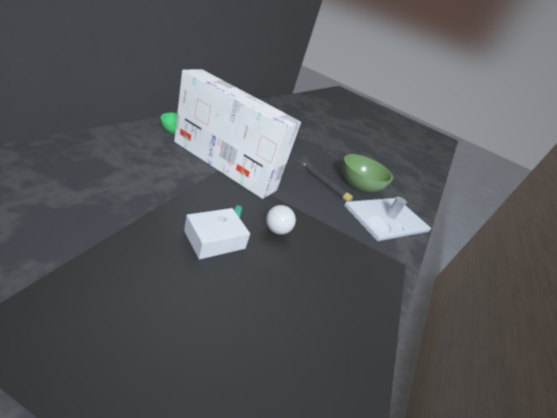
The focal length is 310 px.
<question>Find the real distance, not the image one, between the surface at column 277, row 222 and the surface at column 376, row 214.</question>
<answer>21.9 cm.</answer>
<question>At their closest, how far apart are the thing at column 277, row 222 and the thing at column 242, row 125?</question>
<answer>5.3 cm.</answer>
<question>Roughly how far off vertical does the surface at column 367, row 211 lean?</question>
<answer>90°.</answer>
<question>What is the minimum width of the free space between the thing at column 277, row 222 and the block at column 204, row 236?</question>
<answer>4.1 cm.</answer>
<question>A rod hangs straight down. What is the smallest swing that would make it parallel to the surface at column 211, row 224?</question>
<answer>90°.</answer>
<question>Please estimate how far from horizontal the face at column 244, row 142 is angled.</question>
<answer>90°.</answer>
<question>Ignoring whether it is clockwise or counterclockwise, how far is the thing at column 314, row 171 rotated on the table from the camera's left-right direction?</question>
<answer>48°.</answer>
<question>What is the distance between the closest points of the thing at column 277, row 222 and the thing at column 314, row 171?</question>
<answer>15.7 cm.</answer>
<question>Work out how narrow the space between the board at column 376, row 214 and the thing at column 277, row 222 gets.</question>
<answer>14.3 cm.</answer>
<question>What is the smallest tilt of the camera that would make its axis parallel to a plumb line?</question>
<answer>56°.</answer>
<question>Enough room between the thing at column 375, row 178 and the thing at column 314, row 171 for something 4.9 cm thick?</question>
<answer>No.</answer>
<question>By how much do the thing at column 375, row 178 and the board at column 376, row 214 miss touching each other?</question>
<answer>1.7 cm.</answer>
